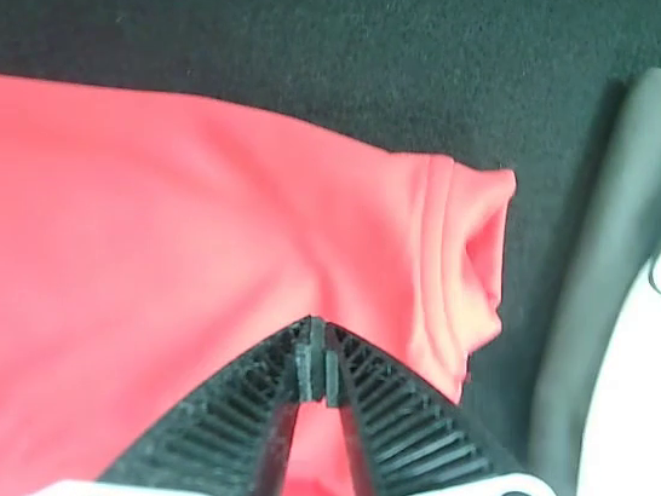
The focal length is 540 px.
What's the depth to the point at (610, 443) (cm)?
16.3 cm or so.
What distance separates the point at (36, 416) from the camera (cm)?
I'd say 19.3 cm.
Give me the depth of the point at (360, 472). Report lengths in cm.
I'd say 9.0 cm.
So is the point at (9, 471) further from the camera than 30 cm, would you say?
no
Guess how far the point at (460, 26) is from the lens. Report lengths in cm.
I'd estimate 18.5 cm.
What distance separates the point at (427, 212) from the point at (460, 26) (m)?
Around 0.066 m, point to point.
